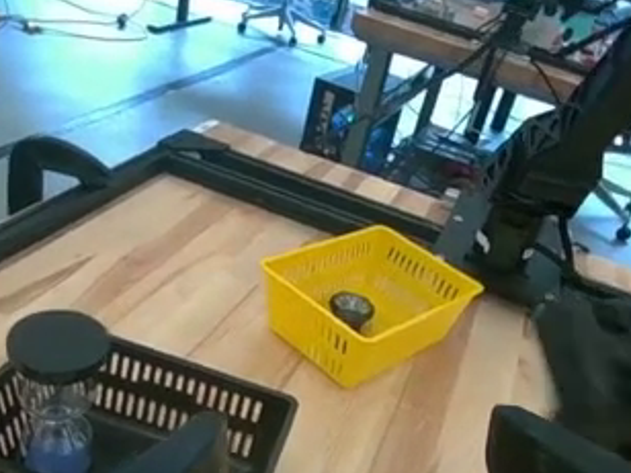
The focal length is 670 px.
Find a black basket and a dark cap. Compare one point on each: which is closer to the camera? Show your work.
Black basket: pixel (152, 388), depth ≈ 39.4 cm
Dark cap: pixel (58, 342), depth ≈ 30.4 cm
Compare the depths: 30.4 < 39.4
Closer to the camera: dark cap
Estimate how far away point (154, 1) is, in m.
4.79
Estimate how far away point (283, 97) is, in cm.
381.3
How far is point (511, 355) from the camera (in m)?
0.57
